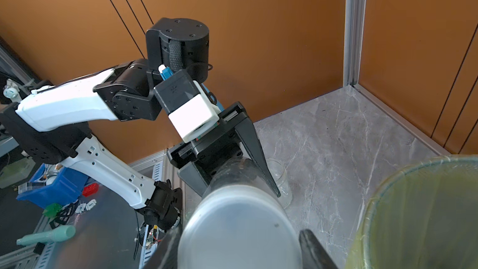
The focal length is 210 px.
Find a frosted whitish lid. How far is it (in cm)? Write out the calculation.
Location: (239, 247)
Opposite edges: (178, 249), (300, 249)
Apparent span = 300 − 178 = 122 px
True span ≈ 4.8 cm
Depth = focal length × true span / apparent span = 210 × 4.8 / 122 = 8.3 cm
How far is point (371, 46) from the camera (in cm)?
71.3
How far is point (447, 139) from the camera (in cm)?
55.6
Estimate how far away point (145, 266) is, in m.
0.073
